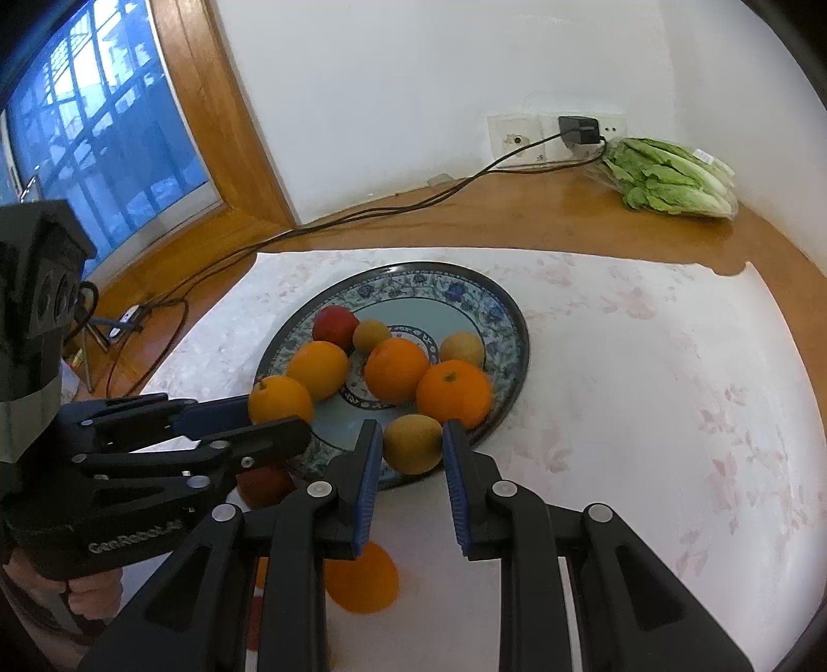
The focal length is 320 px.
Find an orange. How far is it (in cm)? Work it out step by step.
Location: (455, 391)
Edge pixels: (422, 377), (490, 409)
Span in pixels = √((490 - 422)² + (409 - 377)²) = 75 px
Actual span ≈ 3.4 cm
Distance = focal length × actual span / span in pixels = 320 × 3.4 / 75 = 14.5 cm
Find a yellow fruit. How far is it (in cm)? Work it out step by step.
Location: (371, 332)
Edge pixels: (354, 345), (383, 324)
Span in pixels = √((383 - 354)² + (345 - 324)²) = 36 px
Actual span ≈ 2.2 cm
Distance = focal length × actual span / span in pixels = 320 × 2.2 / 36 = 19.6 cm
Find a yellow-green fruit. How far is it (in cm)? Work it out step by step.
Location: (412, 437)
Edge pixels: (412, 414), (412, 474)
Span in pixels = 474 - 414 = 60 px
Actual span ≈ 2.4 cm
Distance = focal length × actual span / span in pixels = 320 × 2.4 / 60 = 12.8 cm
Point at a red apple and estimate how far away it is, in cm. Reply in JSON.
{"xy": [334, 325], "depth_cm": 19.8}
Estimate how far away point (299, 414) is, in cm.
14.6
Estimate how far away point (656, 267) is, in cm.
20.6
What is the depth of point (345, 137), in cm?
38.5
